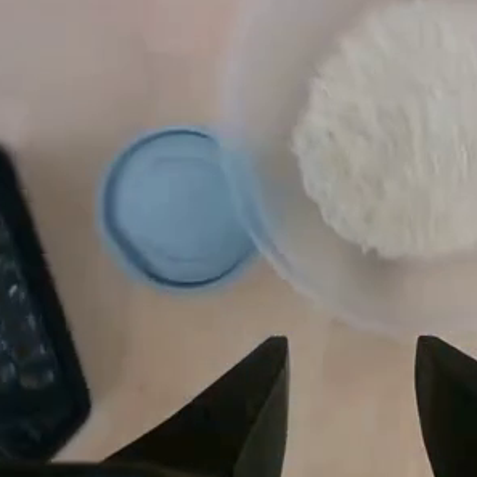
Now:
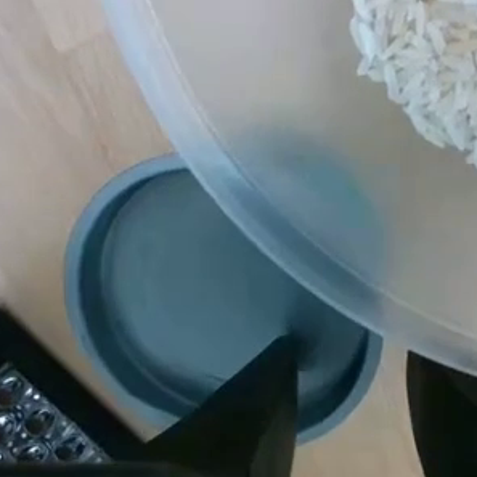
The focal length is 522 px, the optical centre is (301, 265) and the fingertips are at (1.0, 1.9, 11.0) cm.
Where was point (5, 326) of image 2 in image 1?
[6, 169]
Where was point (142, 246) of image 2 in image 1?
[153, 169]
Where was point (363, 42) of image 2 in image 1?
[298, 139]
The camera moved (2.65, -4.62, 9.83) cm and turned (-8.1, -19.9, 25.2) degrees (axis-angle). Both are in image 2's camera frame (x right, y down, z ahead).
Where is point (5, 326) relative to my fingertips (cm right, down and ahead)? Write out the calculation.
Match in image 1: (6, 169)
Lens distortion: small
Without the rotation = (6, 169) rotated by (8.1, 19.9, -25.2) degrees = (179, 195)
Shift in x = 179 - 5 = 174 px
Pixels from centre = 179 - 301 = -122 px
Depth = (focal length * move right - pixels from centre * move ahead) / shift = (522 * 2.65 - (-122) * 9.83) / 174 = (1383.3 - (-1199.26)) / 174 = 2582.56 / 174 = 14.8 cm
Right of the camera = (x - centre x) * depth / focal length = (5 - 301) * 14.8 / 522 = -8.4 cm
Down from the camera = (y - centre y) * depth / focal length = (326 - 265) * 14.8 / 522 = 1.7 cm
Offset = (right, down, depth) - fingertips = (-8.4, 1.7, 14.8) - (1.0, 1.9, 11.0) = (-9.4, -0.2, 3.8) cm
Would the fingertips close on that exact spot? no
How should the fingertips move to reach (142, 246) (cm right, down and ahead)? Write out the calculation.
Match in image 1: (153, 169)
Lens distortion: small
Without the rotation = (153, 169) rotated by (8.1, 19.9, -25.2) degrees = (289, 131)
Shift in x = 289 - 142 = 147 px
Pixels from centre = 289 - 301 = -12 px
Depth = (focal length * move right - pixels from centre * move ahead) / shift = (522 * 2.65 - (-12) * 9.83) / 147 = (1383.3 - (-117.96)) / 147 = 1501.26 / 147 = 10.2 cm
Right of the camera = (x - centre x) * depth / focal length = (142 - 301) * 10.2 / 522 = -3.1 cm
Down from the camera = (y - centre y) * depth / focal length = (246 - 265) * 10.2 / 522 = -0.4 cm
Offset = (right, down, depth) - fingertips = (-3.1, -0.4, 10.2) - (1.0, 1.9, 11.0) = (-4.1, -2.3, -0.8) cm
Would the fingertips close on that exact spot? no
